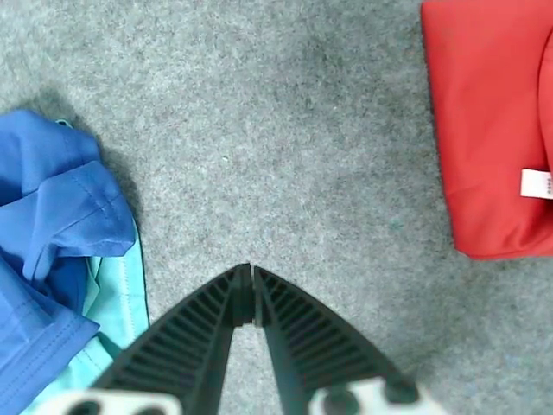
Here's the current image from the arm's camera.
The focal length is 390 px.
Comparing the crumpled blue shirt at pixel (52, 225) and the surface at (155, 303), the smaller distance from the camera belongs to the crumpled blue shirt at pixel (52, 225).
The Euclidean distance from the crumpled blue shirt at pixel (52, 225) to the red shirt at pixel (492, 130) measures 197mm.
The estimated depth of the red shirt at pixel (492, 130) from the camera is 179mm.
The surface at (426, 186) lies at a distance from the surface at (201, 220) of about 109mm.
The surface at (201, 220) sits 194mm from the camera.
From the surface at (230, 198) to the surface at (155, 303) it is 68mm.
